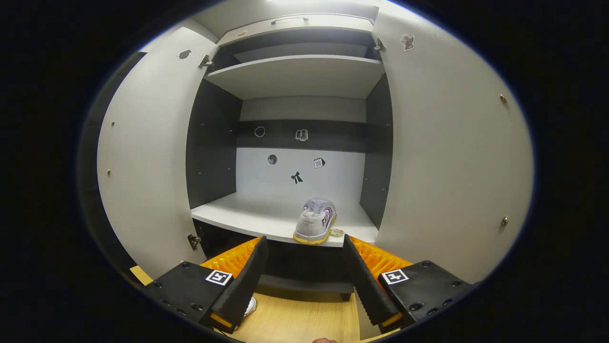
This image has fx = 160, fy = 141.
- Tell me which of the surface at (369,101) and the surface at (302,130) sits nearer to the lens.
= surface at (369,101)
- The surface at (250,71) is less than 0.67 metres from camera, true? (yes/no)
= yes
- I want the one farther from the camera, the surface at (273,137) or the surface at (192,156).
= surface at (273,137)
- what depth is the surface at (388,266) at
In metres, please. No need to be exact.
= 0.08
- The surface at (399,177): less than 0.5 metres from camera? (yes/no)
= yes
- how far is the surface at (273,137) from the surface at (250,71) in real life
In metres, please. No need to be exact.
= 0.28
